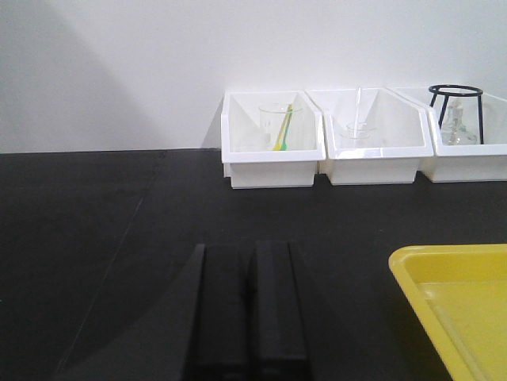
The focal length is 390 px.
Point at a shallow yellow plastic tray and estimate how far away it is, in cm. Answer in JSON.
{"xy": [453, 285], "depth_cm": 39.1}
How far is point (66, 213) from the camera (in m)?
0.56
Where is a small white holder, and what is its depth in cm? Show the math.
Position in the image: (252, 166)
Edge pixels: (222, 140), (323, 138)
Size in pixels = √((323 − 222)² + (140 − 138)²) = 101 px
Physical size ≈ 15.2 cm
Depth = focal length × physical size / size in pixels = 390 × 15.2 / 101 = 58.7 cm
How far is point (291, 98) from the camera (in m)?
0.76
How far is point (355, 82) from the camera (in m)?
0.77
